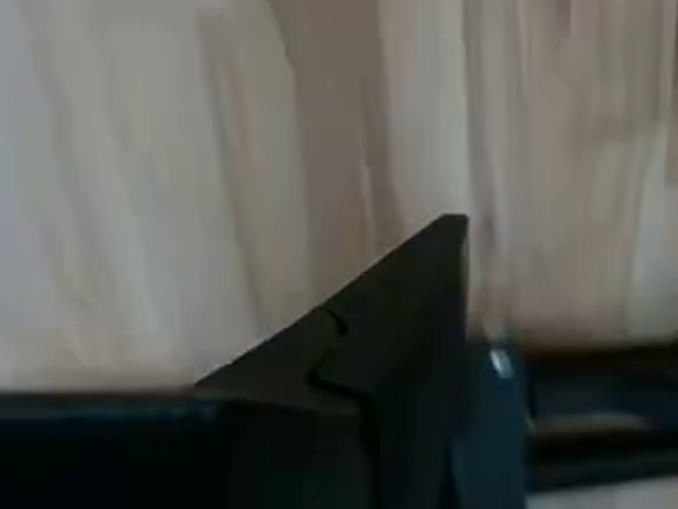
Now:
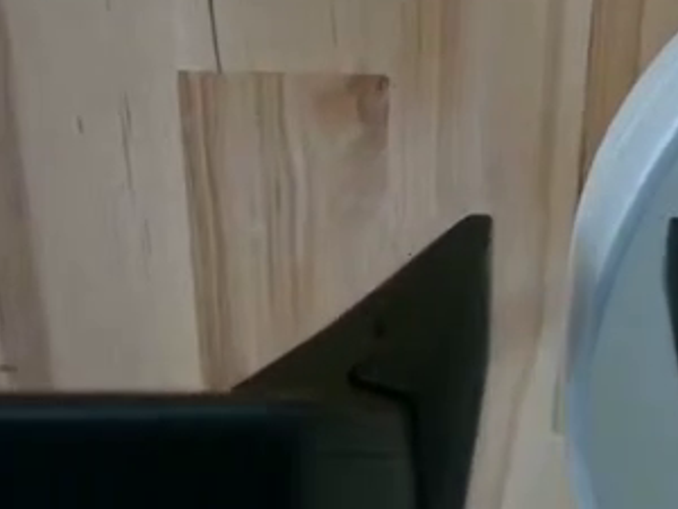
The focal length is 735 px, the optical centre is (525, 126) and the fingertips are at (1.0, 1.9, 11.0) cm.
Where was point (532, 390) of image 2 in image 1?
[652, 163]
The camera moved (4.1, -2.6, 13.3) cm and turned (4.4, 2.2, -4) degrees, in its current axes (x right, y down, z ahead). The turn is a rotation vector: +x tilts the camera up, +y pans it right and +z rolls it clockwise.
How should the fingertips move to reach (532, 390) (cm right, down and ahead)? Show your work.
Same point in image 1: (652, 163)
Lens distortion: small
Corrected for the turn = (652, 163) rotated by (-4.4, -2.2, 4) degrees = (619, 227)
Parallax in y = 227 - 390 = -163 px
Pixels from centre = 227 - 126 = 101 px
Depth = (focal length * move down - pixels from centre * move ahead) / parallax = (735 * (-2.6) - 101 * 13.3) / (-163) = (-1911 - 1343.3) / (-163) = -3254.3 / (-163) = 20.0 cm
Right of the camera = (x - centre x) * depth / focal length = (532 - 525) * 20.0 / 735 = 0.2 cm
Down from the camera = (y - centre y) * depth / focal length = (390 - 126) * 20.0 / 735 = 7.2 cm
From the fingertips = (right, down, depth) - fingertips = (0.2, 7.2, 20.0) - (1.0, 1.9, 11.0) = (-0.8, 5.3, 9.0) cm
Is that point where the fingertips would close? no
